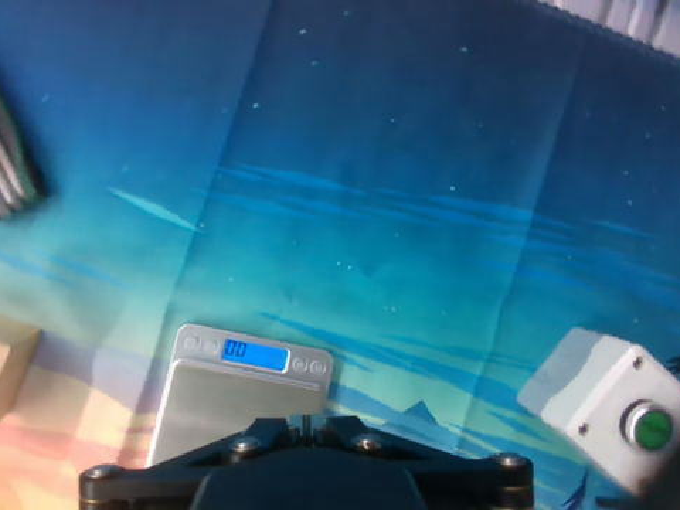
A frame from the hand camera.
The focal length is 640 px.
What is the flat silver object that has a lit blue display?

It is a digital scale.

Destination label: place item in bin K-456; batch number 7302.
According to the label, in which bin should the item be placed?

The item should be placed in bin K-456.

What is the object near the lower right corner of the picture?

It is a pale box with a green push button on it.

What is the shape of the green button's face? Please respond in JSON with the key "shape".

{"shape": "circle"}

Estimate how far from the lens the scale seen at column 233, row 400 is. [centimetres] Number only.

41.6

